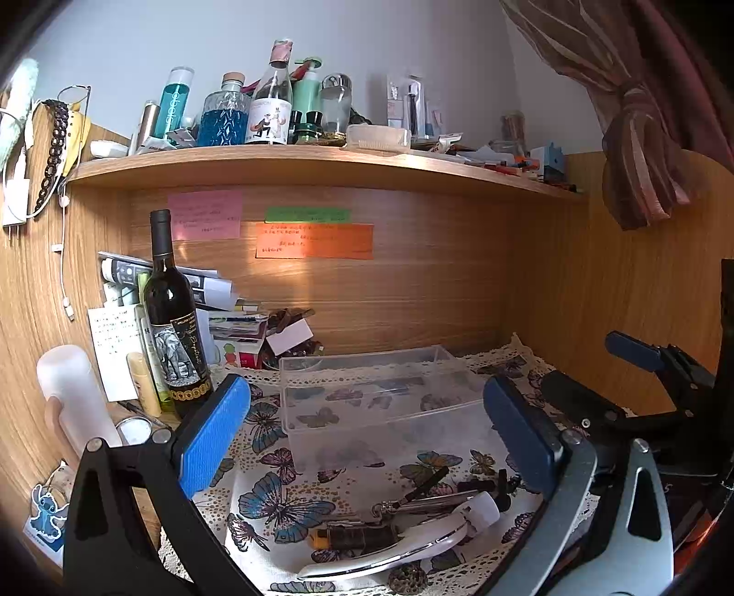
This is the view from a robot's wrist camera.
Operator: Find a butterfly-print cloth and give the pixel.
Robot: [280, 504]
Operator: Estimate depth: the wine bottle. Round it.
Robot: 28 centimeters
Operator: Calculate the distance from point [539, 267] to point [132, 359]. Round it.
Robot: 71 centimeters
Operator: Report the depth value at point [569, 162]. Round it.
Robot: 37 centimeters
